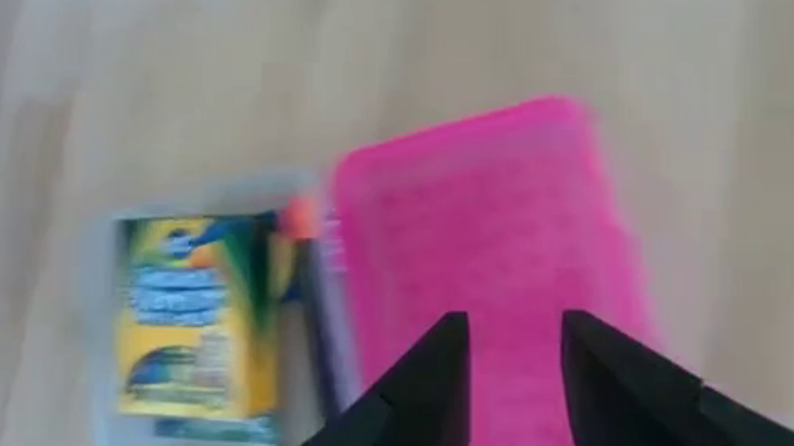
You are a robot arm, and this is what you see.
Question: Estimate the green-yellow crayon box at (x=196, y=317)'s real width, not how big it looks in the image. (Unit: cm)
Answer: About 7.3 cm

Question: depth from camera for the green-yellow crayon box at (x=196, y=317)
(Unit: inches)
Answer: About 11.0 in

